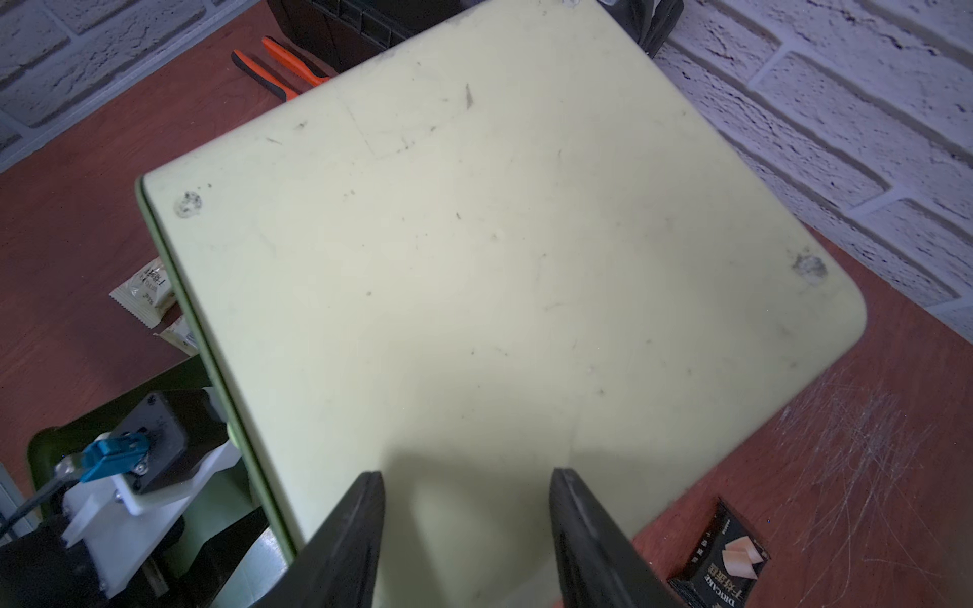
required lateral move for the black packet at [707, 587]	right
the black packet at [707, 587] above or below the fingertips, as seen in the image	below
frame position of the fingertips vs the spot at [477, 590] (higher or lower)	higher
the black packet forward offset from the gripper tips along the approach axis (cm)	9
